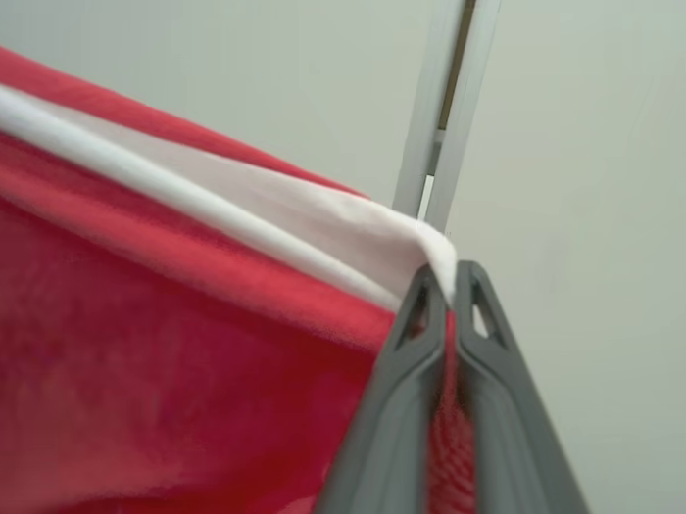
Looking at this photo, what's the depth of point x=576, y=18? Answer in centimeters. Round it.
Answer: Close to 55 cm.
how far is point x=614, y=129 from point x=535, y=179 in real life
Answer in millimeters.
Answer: I'd say 115 mm.
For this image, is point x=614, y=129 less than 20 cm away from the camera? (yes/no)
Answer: No.
